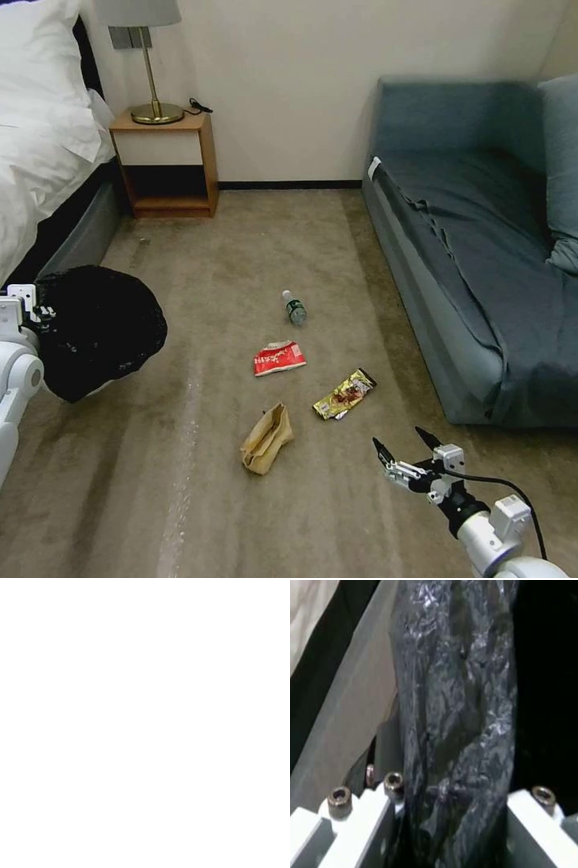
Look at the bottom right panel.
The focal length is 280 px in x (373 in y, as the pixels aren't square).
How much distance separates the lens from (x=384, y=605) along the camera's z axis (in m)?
0.668

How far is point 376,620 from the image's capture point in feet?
2.069

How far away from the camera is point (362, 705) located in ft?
1.904

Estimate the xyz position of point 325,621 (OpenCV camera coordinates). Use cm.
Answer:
(-19.6, -14.0, 48.2)

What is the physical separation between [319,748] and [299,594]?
0.659ft

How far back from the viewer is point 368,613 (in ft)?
2.086

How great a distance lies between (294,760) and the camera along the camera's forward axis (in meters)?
0.416

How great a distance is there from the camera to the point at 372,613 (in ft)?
2.096

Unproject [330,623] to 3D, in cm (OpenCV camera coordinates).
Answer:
(-19.3, -14.2, 49.9)

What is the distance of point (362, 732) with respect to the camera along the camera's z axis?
0.588m

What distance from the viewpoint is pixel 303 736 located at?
1.427 ft

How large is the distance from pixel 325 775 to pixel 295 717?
3.86 inches

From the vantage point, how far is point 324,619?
1.556 feet

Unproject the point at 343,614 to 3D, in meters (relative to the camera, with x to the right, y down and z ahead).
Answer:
(-0.183, -0.167, 0.543)
